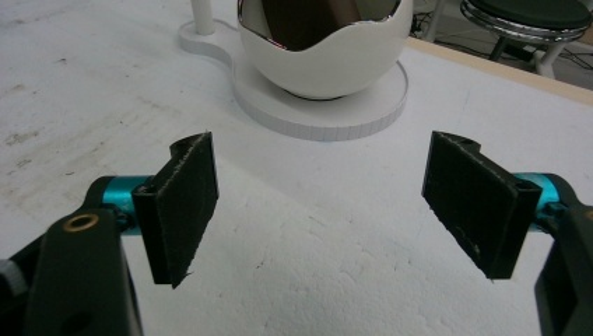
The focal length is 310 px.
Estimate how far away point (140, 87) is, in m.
0.282
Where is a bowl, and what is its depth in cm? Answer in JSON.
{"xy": [323, 45], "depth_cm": 19.3}
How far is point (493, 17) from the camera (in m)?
0.780
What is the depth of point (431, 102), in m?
0.287
